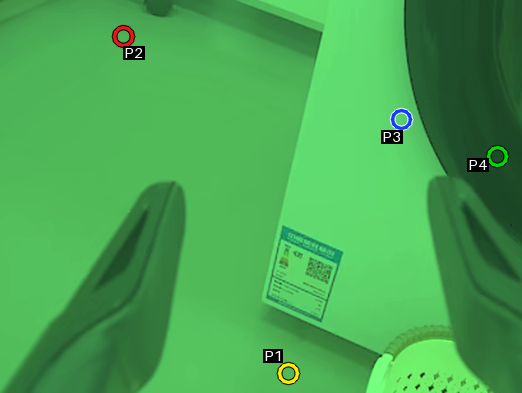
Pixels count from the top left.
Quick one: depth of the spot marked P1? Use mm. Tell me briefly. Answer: Around 615 millimetres.
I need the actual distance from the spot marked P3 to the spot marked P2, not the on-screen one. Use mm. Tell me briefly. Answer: Roughly 671 millimetres in a straight line.
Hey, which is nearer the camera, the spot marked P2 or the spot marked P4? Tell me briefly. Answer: That's the spot marked P4.
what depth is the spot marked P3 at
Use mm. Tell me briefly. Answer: It's 463 millimetres away.
